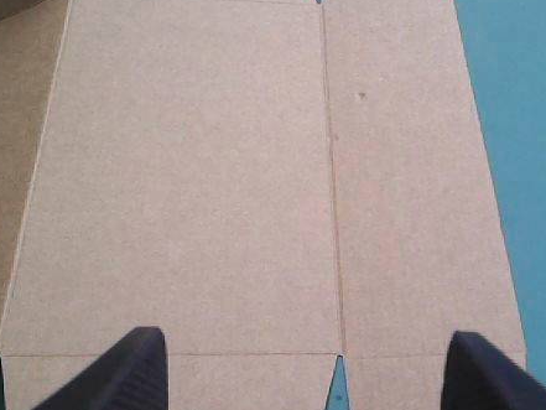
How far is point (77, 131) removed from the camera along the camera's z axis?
417 millimetres

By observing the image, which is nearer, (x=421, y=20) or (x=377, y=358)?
(x=377, y=358)

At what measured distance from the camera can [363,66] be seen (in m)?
0.437

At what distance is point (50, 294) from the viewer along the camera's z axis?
0.357 metres

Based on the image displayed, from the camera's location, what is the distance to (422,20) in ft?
1.482

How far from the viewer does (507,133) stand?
396 mm

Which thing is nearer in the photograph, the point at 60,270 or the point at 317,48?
the point at 60,270

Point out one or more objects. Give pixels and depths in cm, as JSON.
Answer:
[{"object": "lid", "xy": [190, 166], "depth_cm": 40.5}]

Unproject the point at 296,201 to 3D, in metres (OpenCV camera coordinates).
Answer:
(0.015, -0.002, 0.390)

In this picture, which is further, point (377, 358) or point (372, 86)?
point (372, 86)

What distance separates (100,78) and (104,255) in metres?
0.142

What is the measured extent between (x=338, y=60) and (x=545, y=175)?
163 millimetres

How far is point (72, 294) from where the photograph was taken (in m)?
0.357

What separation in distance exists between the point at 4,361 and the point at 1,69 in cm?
22.6

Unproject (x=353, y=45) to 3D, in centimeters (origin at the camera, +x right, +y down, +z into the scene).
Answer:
(5.9, -11.7, 44.8)

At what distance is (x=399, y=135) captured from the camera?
0.405m

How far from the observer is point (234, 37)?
0.463 m

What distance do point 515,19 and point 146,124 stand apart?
0.902ft
